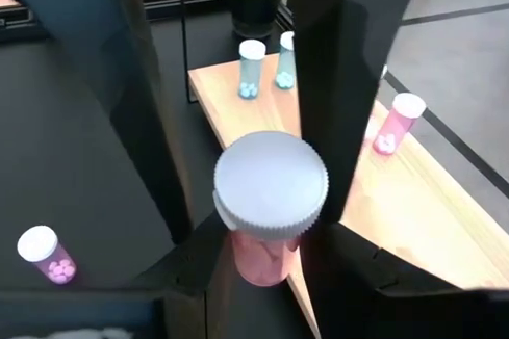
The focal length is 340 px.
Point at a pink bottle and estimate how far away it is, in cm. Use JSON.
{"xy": [272, 179], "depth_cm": 8.6}
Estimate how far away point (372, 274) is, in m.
0.062
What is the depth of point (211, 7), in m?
0.592
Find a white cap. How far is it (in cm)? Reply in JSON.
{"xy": [37, 241], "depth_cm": 25.0}
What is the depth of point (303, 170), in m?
0.085
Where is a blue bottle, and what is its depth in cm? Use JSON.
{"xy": [253, 48], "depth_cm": 34.0}
